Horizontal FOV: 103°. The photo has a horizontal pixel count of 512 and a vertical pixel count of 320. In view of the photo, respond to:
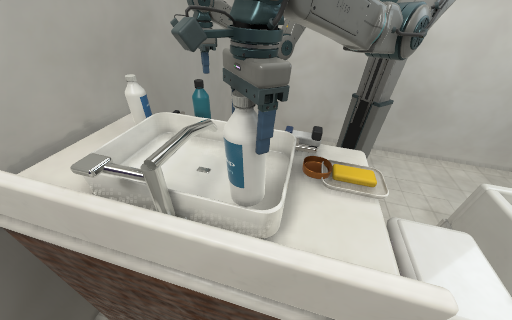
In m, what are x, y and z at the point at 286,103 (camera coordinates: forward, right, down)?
(2.326, 0.346, -0.641)

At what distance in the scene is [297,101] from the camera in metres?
2.281

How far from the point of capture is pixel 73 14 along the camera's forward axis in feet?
2.250

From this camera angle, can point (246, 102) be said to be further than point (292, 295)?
No

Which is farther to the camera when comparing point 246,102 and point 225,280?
point 225,280

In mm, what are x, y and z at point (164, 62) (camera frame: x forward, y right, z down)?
(1148, -512, -546)

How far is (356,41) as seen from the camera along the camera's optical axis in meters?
0.337

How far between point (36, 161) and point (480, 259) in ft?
5.457

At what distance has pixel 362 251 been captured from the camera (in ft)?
1.414

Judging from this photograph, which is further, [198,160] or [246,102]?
[198,160]

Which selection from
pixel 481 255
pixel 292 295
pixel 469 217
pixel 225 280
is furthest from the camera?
pixel 469 217

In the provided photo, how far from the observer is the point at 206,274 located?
347 mm

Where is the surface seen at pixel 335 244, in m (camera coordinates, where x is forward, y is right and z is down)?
(0.441, 0.171, 0.182)

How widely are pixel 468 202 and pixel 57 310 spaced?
6.971 feet

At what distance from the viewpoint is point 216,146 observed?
0.714 metres

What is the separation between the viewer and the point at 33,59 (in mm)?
609

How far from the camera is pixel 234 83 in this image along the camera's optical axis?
293 millimetres

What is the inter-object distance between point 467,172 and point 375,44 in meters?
2.622

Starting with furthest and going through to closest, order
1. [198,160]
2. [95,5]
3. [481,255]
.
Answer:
1. [481,255]
2. [95,5]
3. [198,160]

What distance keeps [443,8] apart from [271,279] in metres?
0.631

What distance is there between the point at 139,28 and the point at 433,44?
2.192 meters

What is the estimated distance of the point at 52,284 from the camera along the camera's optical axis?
783 millimetres

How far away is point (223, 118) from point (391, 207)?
1736 mm
